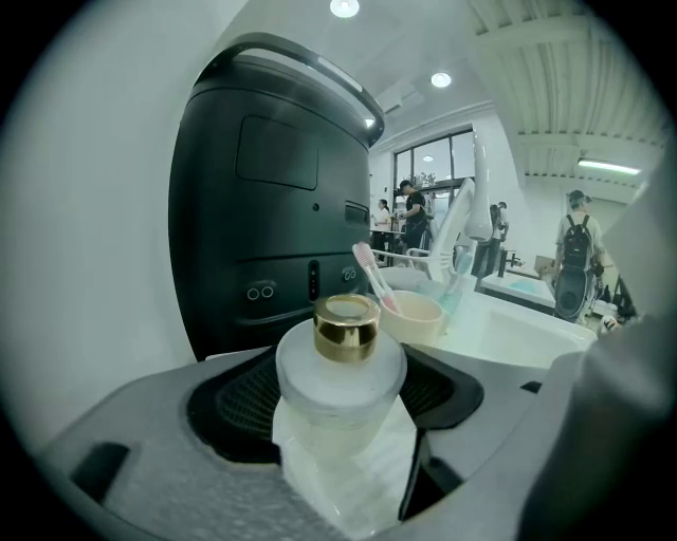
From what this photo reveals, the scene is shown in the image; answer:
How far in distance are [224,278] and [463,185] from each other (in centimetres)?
73.8

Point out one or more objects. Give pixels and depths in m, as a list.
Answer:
- bottle (342,369): 0.080 m

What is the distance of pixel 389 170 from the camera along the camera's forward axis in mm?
5809

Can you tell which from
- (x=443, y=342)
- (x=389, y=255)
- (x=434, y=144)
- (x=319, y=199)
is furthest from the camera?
(x=434, y=144)

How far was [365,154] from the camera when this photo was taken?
1.357ft

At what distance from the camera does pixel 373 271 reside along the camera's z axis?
8.05 inches

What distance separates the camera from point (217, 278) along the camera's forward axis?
21.7 cm

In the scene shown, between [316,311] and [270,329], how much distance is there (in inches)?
9.84

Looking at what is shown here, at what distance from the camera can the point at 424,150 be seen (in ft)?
15.368

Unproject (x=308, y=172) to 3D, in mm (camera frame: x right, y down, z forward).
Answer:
(-59, -187, 284)

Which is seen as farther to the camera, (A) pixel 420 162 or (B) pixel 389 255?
(A) pixel 420 162

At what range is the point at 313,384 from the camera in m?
0.075

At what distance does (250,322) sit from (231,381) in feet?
0.760

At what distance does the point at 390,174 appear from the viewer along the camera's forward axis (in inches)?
230.05

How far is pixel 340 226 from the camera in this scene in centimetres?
37.0

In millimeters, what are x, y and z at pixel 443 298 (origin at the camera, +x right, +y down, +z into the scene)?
(155, 46, 208)

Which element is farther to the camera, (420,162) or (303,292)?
(420,162)

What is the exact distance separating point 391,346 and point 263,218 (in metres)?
0.260
